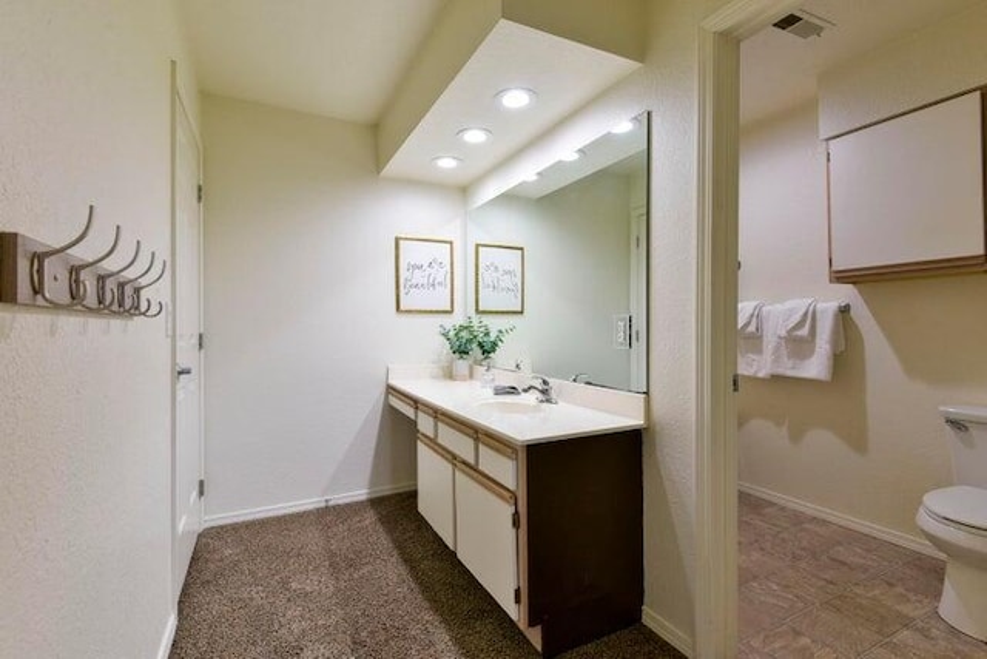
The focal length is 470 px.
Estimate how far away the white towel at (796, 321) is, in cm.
277.0
